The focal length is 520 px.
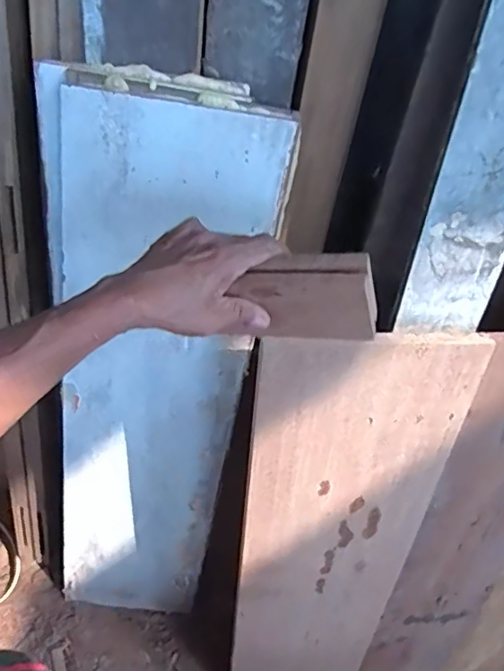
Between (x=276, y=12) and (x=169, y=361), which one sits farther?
(x=169, y=361)

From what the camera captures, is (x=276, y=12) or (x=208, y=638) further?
(x=208, y=638)

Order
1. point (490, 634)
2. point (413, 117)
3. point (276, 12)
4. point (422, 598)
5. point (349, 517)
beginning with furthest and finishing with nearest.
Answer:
point (490, 634), point (422, 598), point (349, 517), point (413, 117), point (276, 12)

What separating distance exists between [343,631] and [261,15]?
3.409 ft

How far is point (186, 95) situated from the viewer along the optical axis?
23.88 inches

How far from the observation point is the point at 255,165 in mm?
644

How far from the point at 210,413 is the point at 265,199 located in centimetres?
37.3

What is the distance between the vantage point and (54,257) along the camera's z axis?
721mm

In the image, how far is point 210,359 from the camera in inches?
31.67

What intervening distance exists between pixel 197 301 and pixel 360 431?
0.36 meters

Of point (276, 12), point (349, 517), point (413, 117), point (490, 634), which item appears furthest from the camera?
point (490, 634)

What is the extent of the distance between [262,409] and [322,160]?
0.38 metres

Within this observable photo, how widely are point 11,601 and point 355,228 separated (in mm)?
1099

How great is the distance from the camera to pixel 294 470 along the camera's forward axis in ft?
2.36

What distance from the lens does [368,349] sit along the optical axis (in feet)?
1.98

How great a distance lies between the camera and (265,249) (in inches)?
17.53

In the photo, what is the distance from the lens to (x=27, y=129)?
28.68 inches

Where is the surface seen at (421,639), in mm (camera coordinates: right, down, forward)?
(341, 613, 1055)

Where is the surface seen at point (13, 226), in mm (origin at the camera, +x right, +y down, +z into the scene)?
(-356, -162, 771)

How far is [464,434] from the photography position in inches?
28.05

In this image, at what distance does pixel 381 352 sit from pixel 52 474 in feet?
2.68

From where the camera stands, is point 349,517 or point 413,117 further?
point 349,517

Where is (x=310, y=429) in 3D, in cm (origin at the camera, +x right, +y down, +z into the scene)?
(7.6, 12.2, 67.9)
